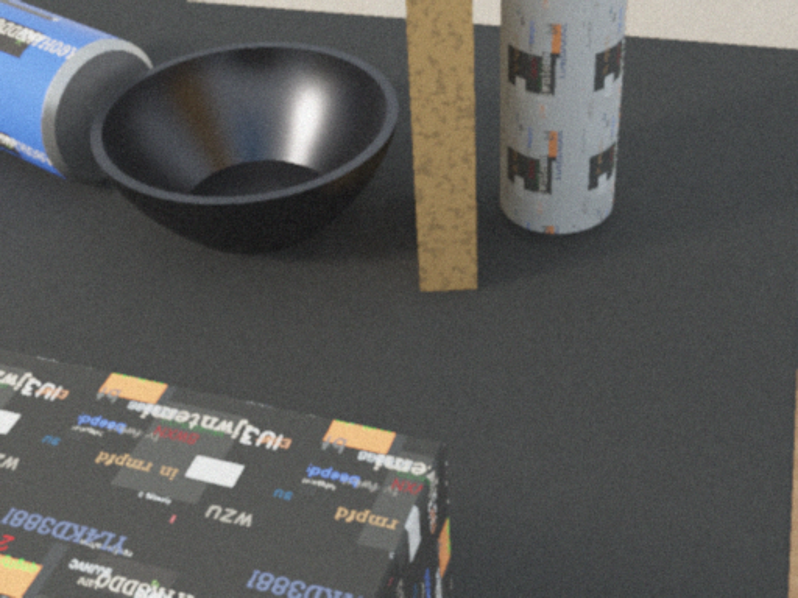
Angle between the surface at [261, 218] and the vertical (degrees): 23
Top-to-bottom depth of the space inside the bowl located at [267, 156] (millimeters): 48
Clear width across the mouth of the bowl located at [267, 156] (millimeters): 132
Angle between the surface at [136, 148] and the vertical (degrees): 31
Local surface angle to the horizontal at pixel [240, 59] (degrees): 76
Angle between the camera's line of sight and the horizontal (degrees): 40
